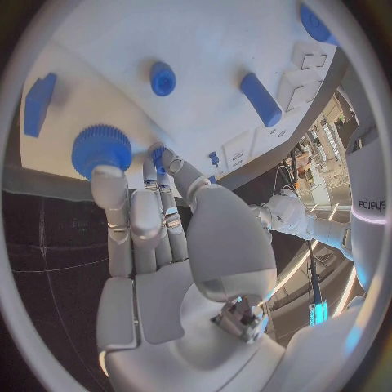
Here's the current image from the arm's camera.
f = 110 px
Which is more close to camera, the small blue peg at (158, 152) or the blue cylinder at (261, 99)? -> Out of the small blue peg at (158, 152) and the blue cylinder at (261, 99), closest to the camera is the blue cylinder.
How far does the camera sit from the short blue round cap at (163, 79)? -> Relative to the camera, the short blue round cap at (163, 79) sits at a depth of 41 millimetres.
What's the z-distance of point (212, 120) from the camera? -> The camera depth at point (212, 120) is 104 millimetres.
Measure how far the small blue peg at (158, 152) and point (132, 114) are from each other. -> The distance separating the small blue peg at (158, 152) and point (132, 114) is roughly 45 millimetres.
Am I right that point (198, 115) is closer to the camera than point (218, 136), or not? -> yep
